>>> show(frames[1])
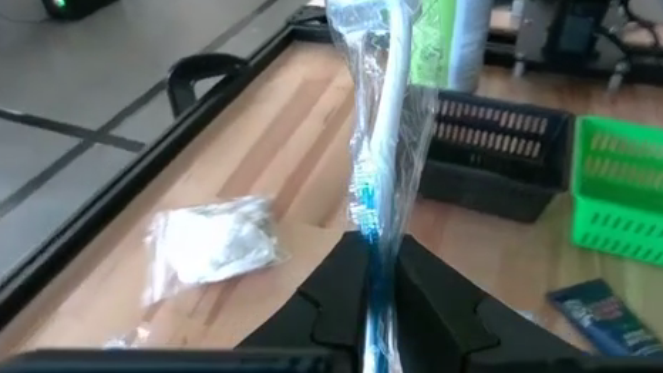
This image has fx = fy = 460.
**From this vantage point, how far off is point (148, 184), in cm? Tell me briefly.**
44.8 cm, roughly.

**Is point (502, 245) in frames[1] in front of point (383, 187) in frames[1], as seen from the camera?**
no

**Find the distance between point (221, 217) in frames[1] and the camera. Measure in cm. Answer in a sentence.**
The camera is 37.7 cm from point (221, 217) in frames[1].

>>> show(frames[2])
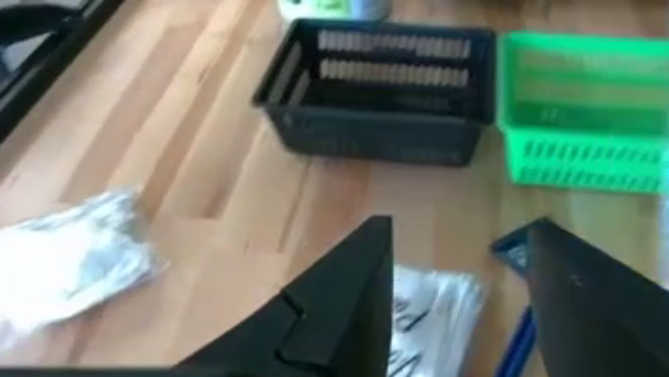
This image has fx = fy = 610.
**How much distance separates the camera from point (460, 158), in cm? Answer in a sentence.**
Point (460, 158) sits about 40.6 cm away.

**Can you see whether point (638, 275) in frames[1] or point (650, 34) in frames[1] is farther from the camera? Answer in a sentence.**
Point (650, 34) in frames[1] is the more distant one.

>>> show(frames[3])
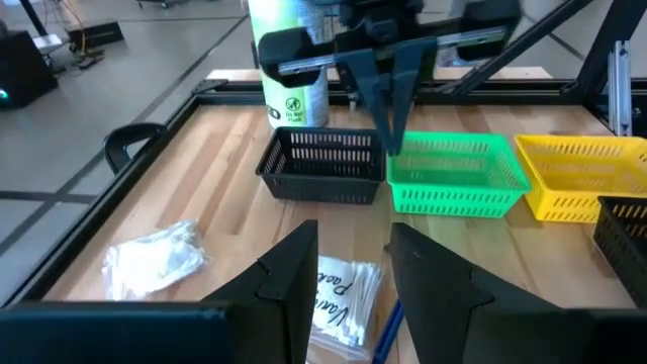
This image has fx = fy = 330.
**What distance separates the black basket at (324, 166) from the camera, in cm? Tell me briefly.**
Estimated at 50.3 cm.

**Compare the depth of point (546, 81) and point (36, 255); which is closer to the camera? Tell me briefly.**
Going with point (546, 81).

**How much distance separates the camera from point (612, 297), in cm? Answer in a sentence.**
It's 31.1 cm away.

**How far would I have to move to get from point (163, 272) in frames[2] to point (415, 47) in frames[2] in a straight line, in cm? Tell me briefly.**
About 24.5 cm apart.

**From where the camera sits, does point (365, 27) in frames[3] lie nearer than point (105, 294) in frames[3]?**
yes

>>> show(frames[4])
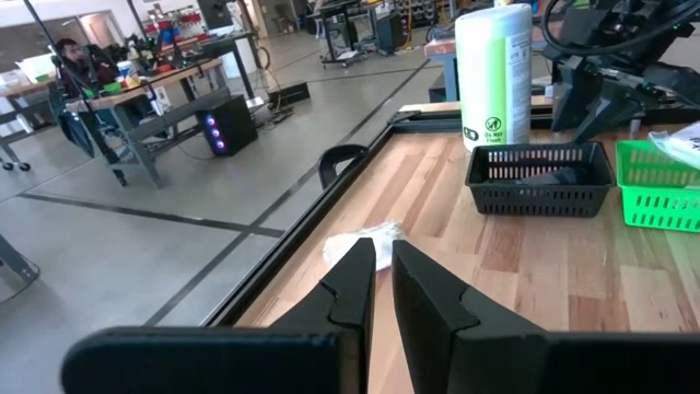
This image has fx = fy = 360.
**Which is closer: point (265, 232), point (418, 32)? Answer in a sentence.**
Point (265, 232) is closer.

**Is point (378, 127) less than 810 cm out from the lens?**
yes

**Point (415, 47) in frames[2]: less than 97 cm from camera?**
yes

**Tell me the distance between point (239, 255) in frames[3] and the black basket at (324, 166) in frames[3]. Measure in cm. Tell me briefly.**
Roughly 19.4 cm.

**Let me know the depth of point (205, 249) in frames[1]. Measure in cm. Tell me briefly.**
Depth: 35.6 cm.

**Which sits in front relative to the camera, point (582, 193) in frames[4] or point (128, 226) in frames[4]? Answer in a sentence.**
Point (582, 193) in frames[4] is nearer.

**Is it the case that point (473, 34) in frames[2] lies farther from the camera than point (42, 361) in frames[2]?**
yes

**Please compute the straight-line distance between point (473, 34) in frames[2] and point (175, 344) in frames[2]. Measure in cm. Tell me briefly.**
Estimated: 29.4 cm.

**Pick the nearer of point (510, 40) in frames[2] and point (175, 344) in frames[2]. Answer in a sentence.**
It's point (175, 344) in frames[2].

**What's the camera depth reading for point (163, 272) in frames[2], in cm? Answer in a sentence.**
I'd estimate 38.1 cm.

